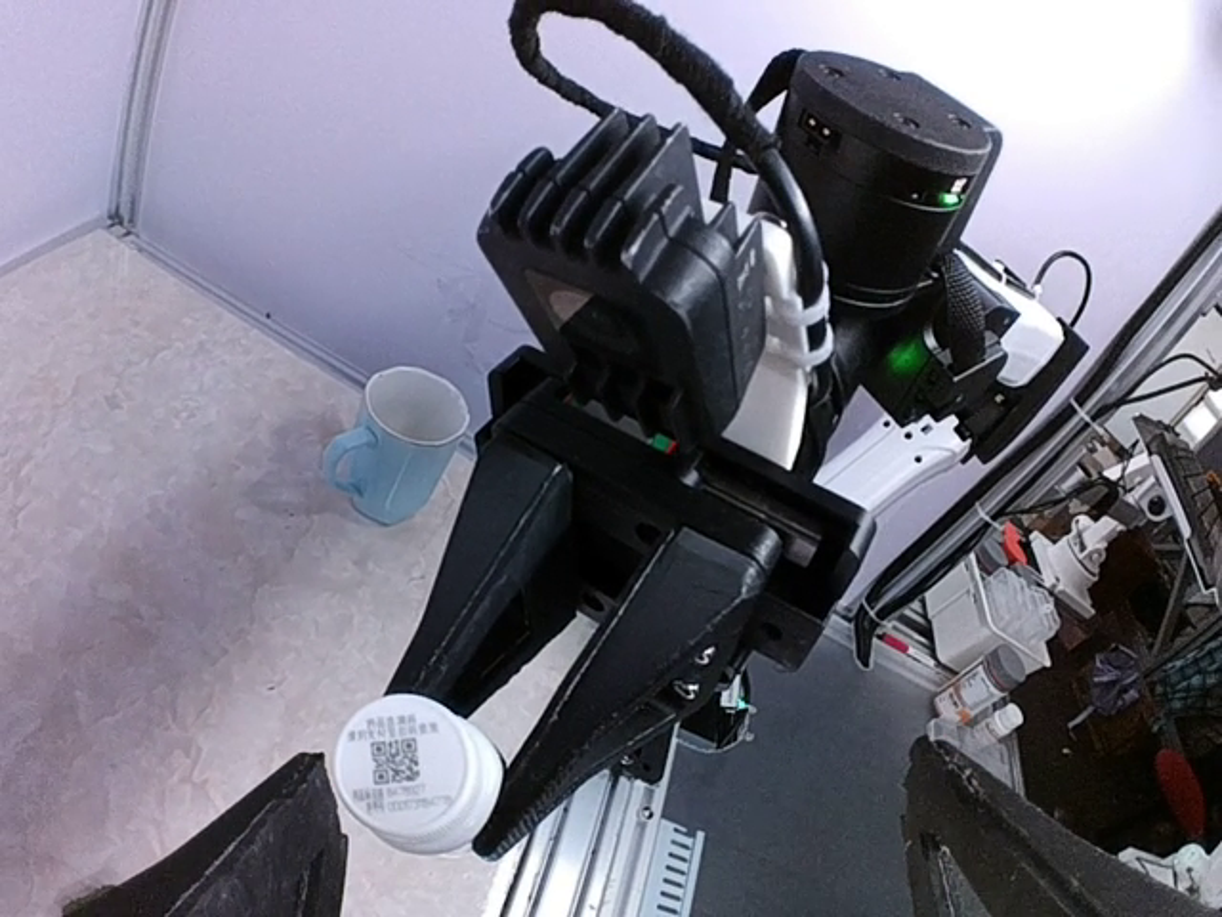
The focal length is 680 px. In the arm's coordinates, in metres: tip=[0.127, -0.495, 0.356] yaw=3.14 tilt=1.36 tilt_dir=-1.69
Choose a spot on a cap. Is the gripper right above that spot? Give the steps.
Cap: pixel (417, 772)
Going straight down, the gripper lands at: (524, 858)
Offset right in the image ≈ -0.028 m
Offset up in the image ≈ 0.004 m
Image right, in the arm's axes = (cos(yaw), sin(yaw)) = (cos(3.14), sin(3.14)) = (-1.000, 0.002)
Image up, in the arm's axes = (-sin(yaw), cos(yaw)) = (-0.002, -1.000)
Move = offset right × image right + offset up × image up = -0.028 × (-1.000, 0.002) + 0.004 × (-0.002, -1.000) = (0.028, -0.004) m
Goal = tip + move = (0.127, -0.495) + (0.028, -0.004) = (0.155, -0.499) m
Distance to move = √(0.028² + (-0.004)²) = 0.028 m
Lined up (within 0.02 m)? 0.028 ≥ 0.02, so no
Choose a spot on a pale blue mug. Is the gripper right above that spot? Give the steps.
Pale blue mug: pixel (401, 444)
Going straight down, the gripper lands at: (524, 858)
Offset right in the image ≈ -0.047 m
Offset up in the image ≈ 0.321 m
Image right, in the arm's axes = (cos(yaw), sin(yaw)) = (cos(3.14), sin(3.14)) = (-1.000, 0.002)
Image up, in the arm's axes = (-sin(yaw), cos(yaw)) = (-0.002, -1.000)
Move = offset right × image right + offset up × image up = -0.047 × (-1.000, 0.002) + 0.321 × (-0.002, -1.000) = (0.046, -0.321) m
Goal = tip + move = (0.127, -0.495) + (0.046, -0.321) = (0.173, -0.816) m
Distance to move = √(0.046² + (-0.321)²) = 0.324 m
Lined up (within 0.02 m)? 0.324 ≥ 0.02, so no
